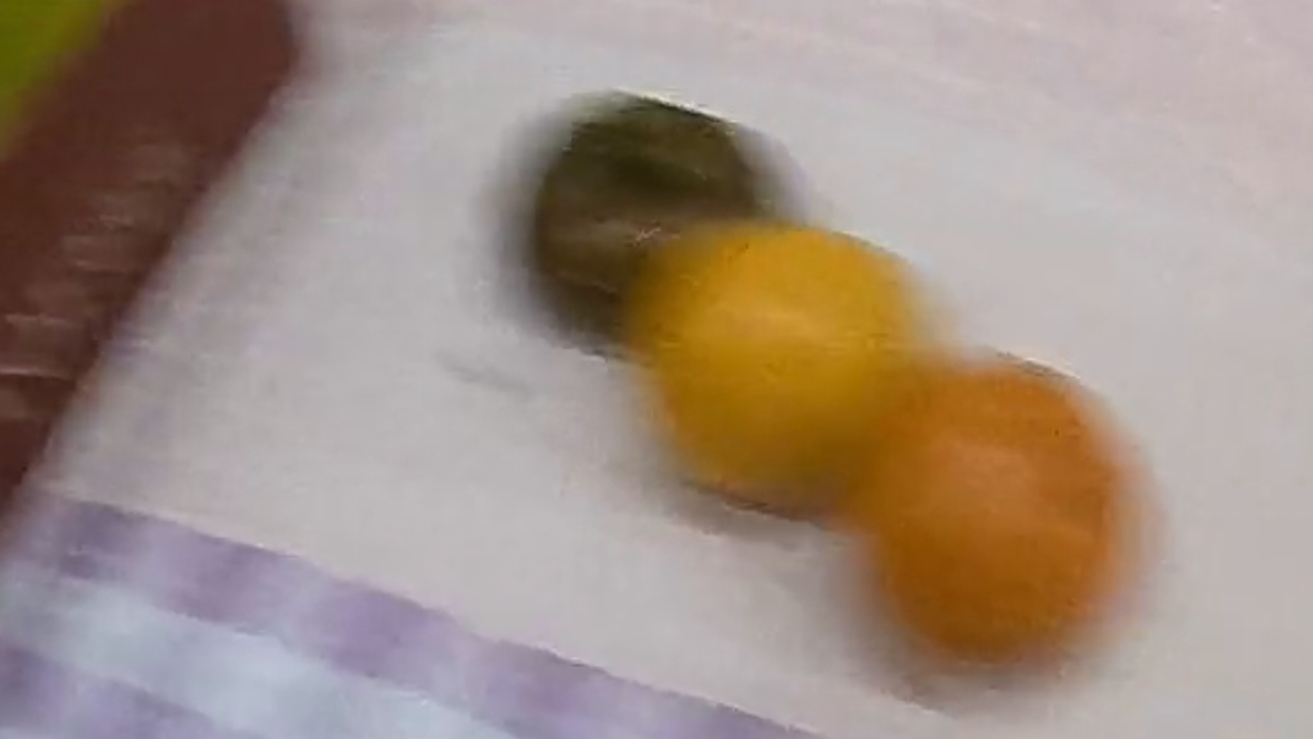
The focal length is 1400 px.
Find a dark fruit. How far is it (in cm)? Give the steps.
Location: (633, 196)
Endpoints: (530, 282), (727, 123)
Size in pixels = sqrt((727 - 530)^2 + (282 - 123)^2) = 253 px
Physical size ≈ 3.8 cm
Distance from the camera = focal length * physical size / size in pixels = 1400 * 3.8 / 253 = 21.0 cm
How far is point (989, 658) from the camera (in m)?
0.169
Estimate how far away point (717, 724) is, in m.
0.178
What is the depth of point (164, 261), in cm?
23.0
